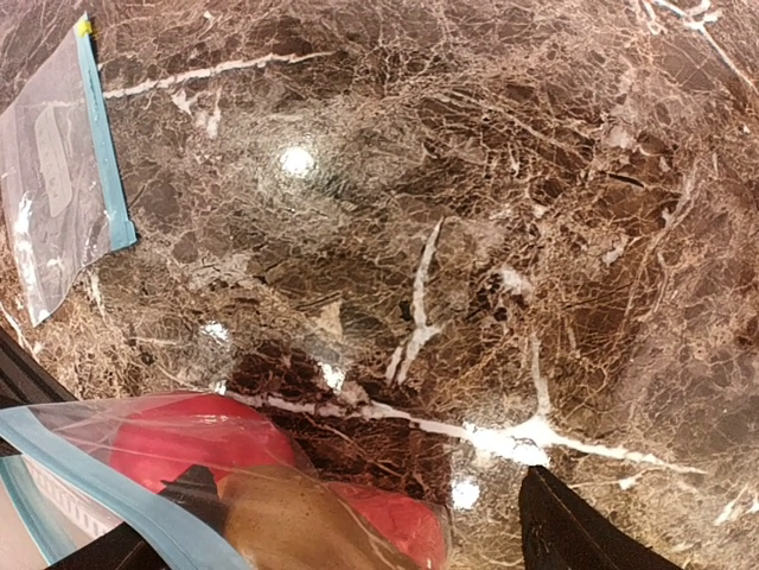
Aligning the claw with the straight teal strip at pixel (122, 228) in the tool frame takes 140 millimetres left and 30 millimetres up.
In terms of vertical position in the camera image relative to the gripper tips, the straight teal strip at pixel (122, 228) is further up.
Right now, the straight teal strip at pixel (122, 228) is 194 millimetres from the gripper tips.
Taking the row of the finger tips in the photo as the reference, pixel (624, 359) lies above it.
